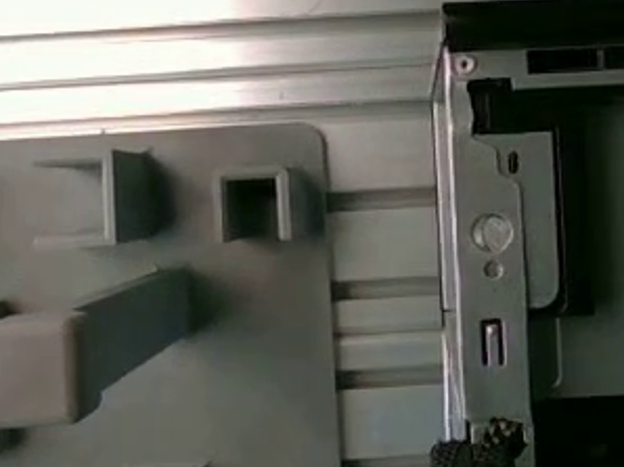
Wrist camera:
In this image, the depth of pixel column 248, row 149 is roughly 14.7 inches.
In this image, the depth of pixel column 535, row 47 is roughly 7.8 inches.
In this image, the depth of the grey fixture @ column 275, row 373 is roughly 14.9 inches.
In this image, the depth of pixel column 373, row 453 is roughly 14.9 inches.
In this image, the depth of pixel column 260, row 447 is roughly 14.9 inches.
